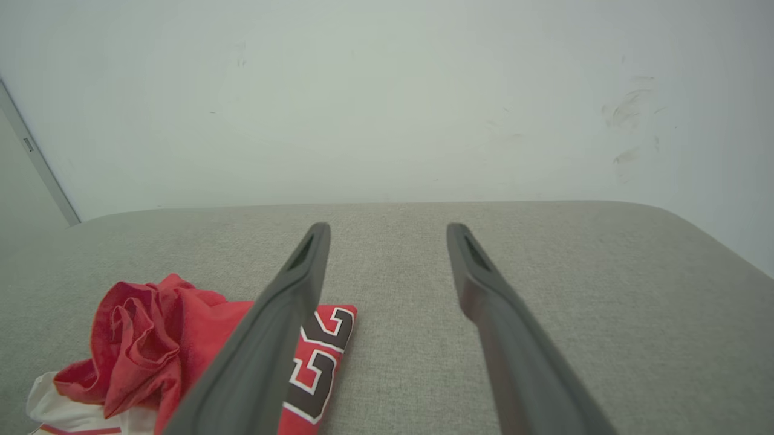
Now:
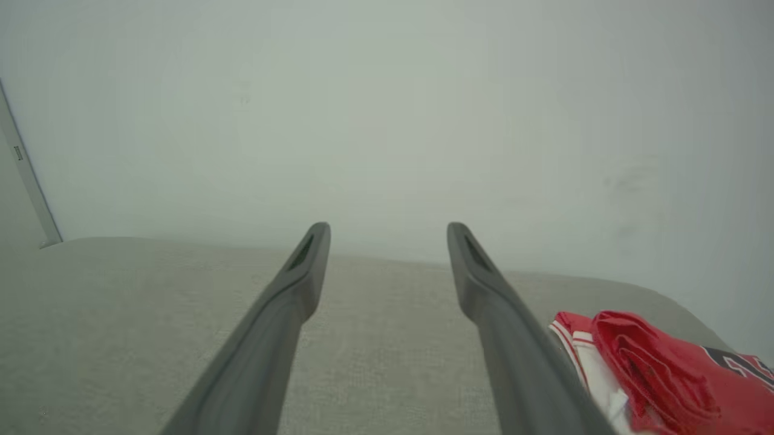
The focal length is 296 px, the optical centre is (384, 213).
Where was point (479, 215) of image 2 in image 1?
[482, 155]
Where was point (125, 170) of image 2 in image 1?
[134, 149]
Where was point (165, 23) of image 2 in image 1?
out of view
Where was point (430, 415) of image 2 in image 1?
[449, 306]
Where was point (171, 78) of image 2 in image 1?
[166, 49]
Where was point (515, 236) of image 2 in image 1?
[517, 172]
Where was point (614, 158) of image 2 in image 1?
[610, 83]
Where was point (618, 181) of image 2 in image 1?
[615, 106]
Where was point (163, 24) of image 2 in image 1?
out of view
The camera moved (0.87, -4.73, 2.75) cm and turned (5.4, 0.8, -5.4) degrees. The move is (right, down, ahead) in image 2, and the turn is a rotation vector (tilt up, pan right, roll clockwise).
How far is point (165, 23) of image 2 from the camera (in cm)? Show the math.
Same point in image 1: out of view, so can't triangulate
Depth: about 57.8 cm
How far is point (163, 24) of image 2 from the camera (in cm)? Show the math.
Same point in image 1: out of view, so can't triangulate
Depth: about 57.9 cm
